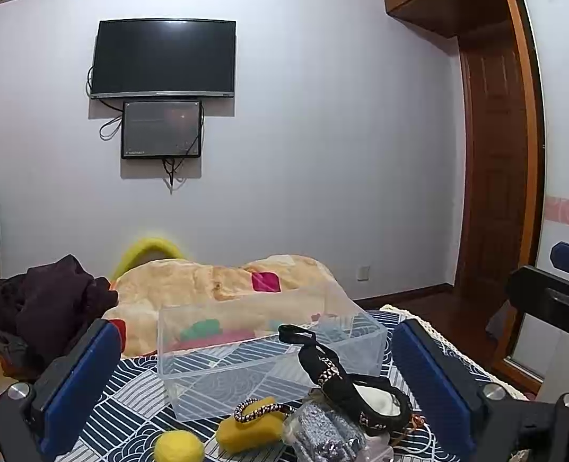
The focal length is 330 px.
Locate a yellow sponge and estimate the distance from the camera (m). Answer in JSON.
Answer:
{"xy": [248, 433], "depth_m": 0.248}

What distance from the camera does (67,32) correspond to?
1192 mm

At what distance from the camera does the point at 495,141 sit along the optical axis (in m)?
1.87

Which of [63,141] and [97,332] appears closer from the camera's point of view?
[97,332]

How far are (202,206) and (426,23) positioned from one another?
2049 millimetres

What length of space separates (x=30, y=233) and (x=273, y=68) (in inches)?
62.58

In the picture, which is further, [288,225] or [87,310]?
[288,225]

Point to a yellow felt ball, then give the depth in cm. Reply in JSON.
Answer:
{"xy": [178, 452], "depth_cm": 22.7}

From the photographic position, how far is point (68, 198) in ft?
4.50

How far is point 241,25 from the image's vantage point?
60.16 inches

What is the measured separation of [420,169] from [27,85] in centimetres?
247.9

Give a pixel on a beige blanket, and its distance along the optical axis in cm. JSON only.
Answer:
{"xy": [225, 282], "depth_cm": 89.9}

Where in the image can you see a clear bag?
(324, 442)

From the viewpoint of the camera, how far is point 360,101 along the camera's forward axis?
73.34 inches

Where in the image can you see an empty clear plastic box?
(271, 354)

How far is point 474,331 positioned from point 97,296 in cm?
201.6

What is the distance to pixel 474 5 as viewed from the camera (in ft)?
4.73

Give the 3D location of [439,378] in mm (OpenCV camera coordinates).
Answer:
(46, 42, 80)

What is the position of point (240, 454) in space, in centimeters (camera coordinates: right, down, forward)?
(-3.8, 21.7, 26.1)

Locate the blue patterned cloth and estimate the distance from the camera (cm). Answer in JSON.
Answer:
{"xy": [130, 449], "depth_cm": 24.9}

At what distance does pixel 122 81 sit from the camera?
4.304ft

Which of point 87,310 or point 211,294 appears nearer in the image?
point 87,310

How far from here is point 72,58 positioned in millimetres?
1242
